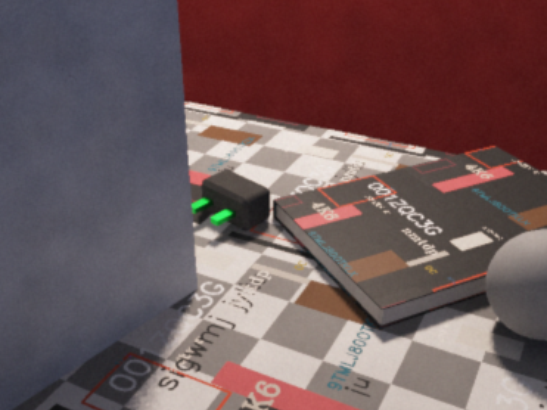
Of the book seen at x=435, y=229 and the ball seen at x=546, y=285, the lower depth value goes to the ball.
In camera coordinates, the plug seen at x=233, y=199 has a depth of 42.7 centimetres.
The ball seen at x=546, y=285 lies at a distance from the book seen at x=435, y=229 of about 10.5 centimetres.
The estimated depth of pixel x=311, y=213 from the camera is 42.8 centimetres.
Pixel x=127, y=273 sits 33.0 centimetres from the camera.
